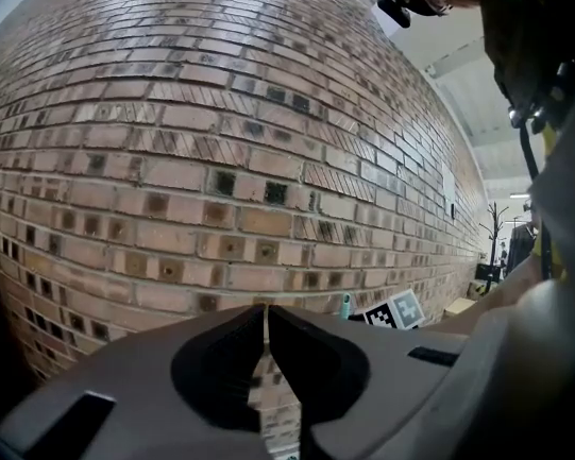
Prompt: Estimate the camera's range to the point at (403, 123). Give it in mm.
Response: 519

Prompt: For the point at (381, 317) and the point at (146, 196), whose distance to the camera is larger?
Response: point at (381, 317)

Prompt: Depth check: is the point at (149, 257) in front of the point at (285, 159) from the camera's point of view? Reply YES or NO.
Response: YES

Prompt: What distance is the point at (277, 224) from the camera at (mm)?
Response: 324

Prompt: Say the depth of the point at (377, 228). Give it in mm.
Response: 453

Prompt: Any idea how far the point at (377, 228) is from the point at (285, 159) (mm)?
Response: 336

